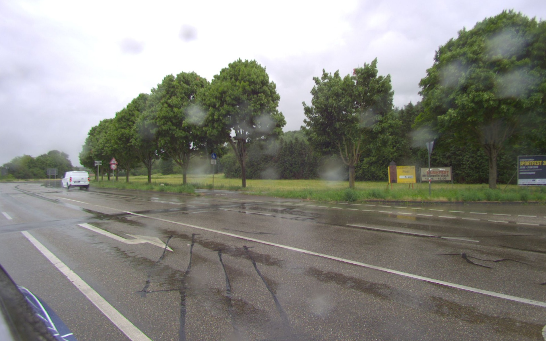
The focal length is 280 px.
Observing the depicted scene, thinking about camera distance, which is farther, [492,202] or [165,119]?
[165,119]

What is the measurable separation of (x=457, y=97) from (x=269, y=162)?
48159mm

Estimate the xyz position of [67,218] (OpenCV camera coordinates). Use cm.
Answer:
(-682, 163, 960)

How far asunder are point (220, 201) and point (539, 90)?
1914 centimetres

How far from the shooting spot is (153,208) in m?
12.6

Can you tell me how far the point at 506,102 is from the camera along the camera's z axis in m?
16.1

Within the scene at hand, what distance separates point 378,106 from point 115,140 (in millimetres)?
30764

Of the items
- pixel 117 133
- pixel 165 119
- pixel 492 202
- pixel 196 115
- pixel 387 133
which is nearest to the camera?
pixel 492 202

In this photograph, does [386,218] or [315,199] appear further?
[315,199]

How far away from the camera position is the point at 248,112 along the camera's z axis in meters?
21.7

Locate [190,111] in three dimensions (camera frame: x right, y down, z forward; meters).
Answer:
(-7.83, -5.64, 28.29)

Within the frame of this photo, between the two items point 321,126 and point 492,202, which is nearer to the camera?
point 492,202

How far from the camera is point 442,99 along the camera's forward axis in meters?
19.1

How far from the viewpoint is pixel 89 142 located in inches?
2262

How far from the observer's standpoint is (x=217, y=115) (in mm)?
21628

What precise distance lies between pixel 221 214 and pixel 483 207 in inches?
499

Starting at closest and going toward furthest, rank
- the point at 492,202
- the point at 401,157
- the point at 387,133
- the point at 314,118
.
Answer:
1. the point at 492,202
2. the point at 387,133
3. the point at 314,118
4. the point at 401,157

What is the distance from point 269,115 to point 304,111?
2.92 metres

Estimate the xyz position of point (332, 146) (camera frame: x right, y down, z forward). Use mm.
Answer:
(4745, -1698, 21262)

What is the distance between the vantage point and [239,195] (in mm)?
19945

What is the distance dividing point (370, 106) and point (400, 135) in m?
28.0

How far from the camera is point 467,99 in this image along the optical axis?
17.2 m

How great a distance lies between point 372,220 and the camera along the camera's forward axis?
15114 millimetres
